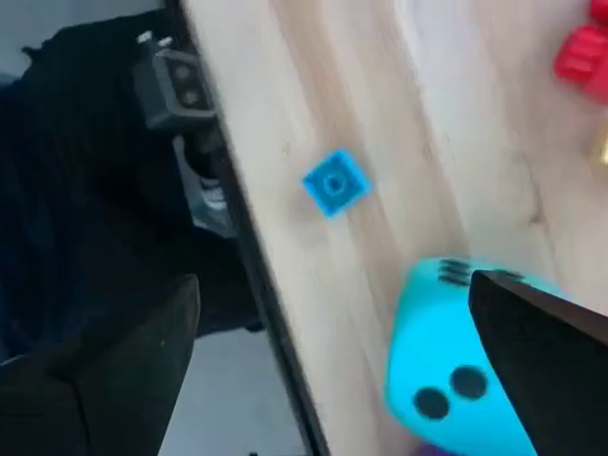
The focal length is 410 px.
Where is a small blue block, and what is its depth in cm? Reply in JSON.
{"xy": [336, 183], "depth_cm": 26.3}
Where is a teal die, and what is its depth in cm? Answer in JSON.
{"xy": [461, 342], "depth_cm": 18.8}
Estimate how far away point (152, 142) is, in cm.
33.9
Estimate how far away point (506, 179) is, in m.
0.243
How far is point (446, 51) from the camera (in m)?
0.244
